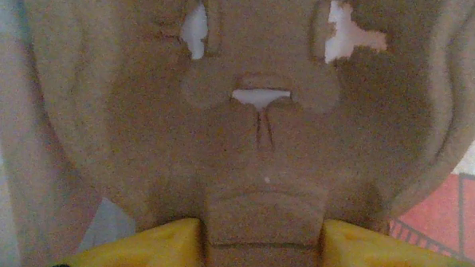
* **side offset the pulp cup carrier seen at (263, 89):** right: 0.1 cm
* **camera depth of the pulp cup carrier seen at (263, 89):** 11.6 cm
